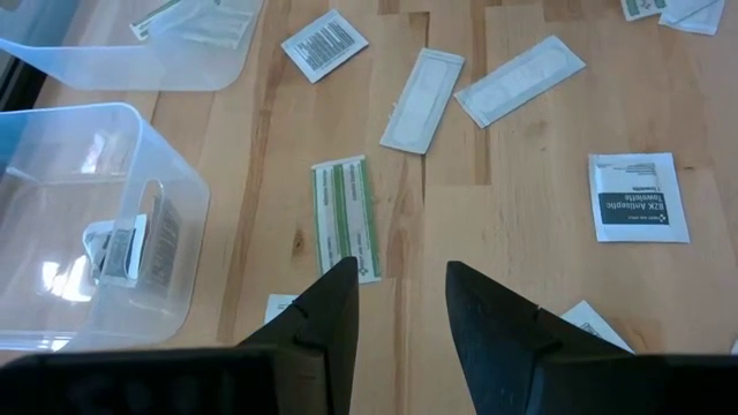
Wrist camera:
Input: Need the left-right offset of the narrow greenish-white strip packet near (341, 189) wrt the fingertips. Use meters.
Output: Close to 0.032 meters to the left.
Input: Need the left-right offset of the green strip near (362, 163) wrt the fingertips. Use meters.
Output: Close to 0.018 meters to the left.
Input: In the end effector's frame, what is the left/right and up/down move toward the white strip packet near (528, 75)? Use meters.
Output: Move the gripper 0.102 meters to the right and 0.056 meters up.
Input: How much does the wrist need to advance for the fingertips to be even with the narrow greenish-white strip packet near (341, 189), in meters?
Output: About 0.154 meters.
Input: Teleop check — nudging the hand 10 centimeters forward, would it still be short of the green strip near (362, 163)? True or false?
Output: True
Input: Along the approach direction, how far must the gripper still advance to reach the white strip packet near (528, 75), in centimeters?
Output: Roughly 18.9 centimeters.
